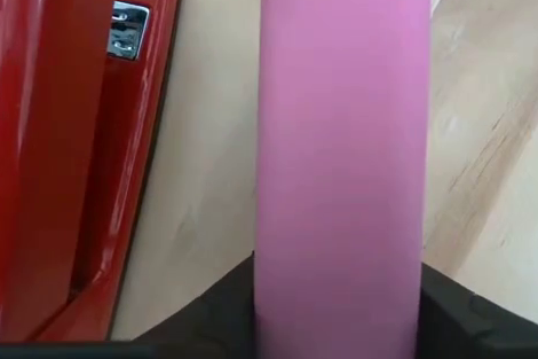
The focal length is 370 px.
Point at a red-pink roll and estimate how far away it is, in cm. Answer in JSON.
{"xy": [345, 56], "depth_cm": 6.5}
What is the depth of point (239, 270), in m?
0.086
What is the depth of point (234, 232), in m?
0.132
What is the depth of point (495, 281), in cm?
13.2
